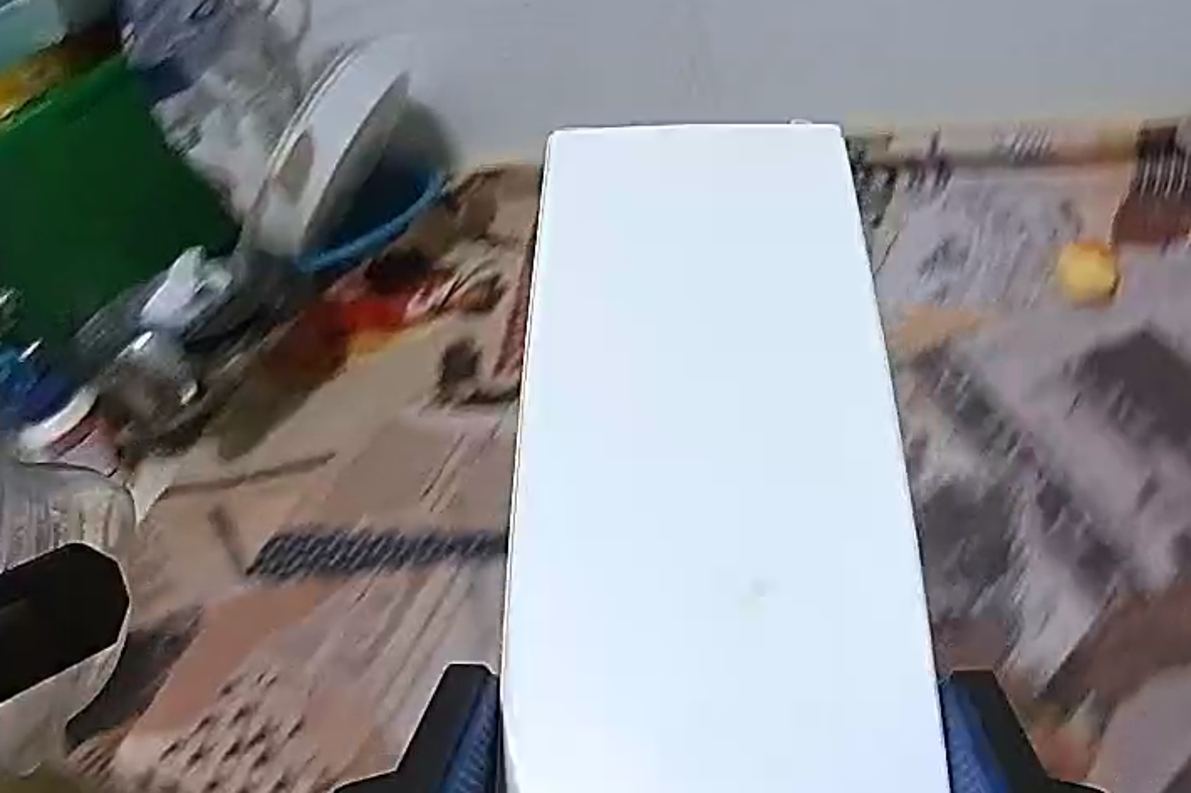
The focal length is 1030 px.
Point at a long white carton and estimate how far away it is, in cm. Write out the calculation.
Pixel: (723, 609)
Edge pixels: (500, 678), (936, 670)
Size in the image = sqrt((936 - 500)^2 + (678 - 670)^2) = 436 px
Actual size ≈ 5.0 cm
Distance = focal length * actual size / size in the image = 1030 * 5.0 / 436 = 11.8 cm
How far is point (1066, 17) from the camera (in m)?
0.650
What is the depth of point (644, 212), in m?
0.152
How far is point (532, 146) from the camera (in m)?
0.837
